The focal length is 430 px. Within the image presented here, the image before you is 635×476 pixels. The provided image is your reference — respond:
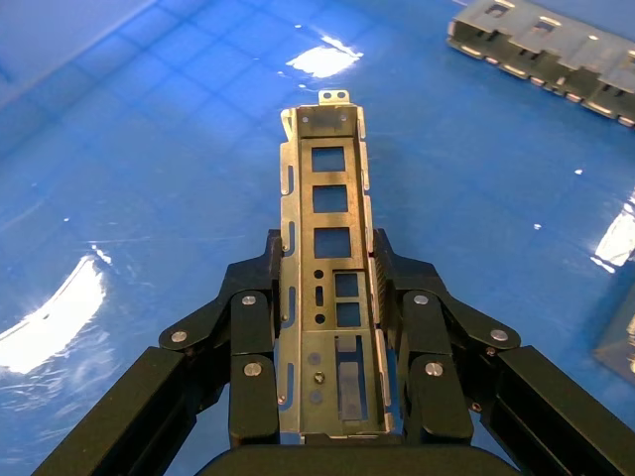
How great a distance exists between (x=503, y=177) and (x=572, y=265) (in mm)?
44

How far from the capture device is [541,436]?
9.0 centimetres

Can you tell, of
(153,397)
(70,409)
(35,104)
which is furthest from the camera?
(35,104)

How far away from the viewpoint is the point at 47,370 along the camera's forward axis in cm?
16.1

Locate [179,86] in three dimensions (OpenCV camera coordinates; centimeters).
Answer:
(-7.1, -7.7, 21.8)

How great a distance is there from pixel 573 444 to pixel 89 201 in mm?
193

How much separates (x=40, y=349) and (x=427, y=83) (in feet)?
0.671

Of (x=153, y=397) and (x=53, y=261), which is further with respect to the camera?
(x=53, y=261)

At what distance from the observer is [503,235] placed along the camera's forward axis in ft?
0.563

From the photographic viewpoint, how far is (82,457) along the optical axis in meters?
0.073

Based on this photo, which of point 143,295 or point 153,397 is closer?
point 153,397

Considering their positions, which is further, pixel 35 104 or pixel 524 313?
pixel 35 104

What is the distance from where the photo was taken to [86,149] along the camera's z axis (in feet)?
0.663

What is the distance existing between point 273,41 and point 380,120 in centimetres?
7.9

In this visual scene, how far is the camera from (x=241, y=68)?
223 millimetres

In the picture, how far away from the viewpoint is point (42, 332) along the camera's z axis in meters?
0.167

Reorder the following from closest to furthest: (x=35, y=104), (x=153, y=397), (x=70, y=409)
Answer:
1. (x=153, y=397)
2. (x=70, y=409)
3. (x=35, y=104)

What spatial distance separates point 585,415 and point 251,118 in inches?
6.87

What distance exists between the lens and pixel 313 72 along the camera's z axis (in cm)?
21.9

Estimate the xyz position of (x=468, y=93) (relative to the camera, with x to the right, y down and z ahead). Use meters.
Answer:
(0.070, -0.067, 0.203)

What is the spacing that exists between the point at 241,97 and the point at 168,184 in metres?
0.059

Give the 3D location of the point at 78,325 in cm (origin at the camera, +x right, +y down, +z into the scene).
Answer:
(-9.5, 3.5, 16.8)

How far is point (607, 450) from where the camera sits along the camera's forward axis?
0.077 meters
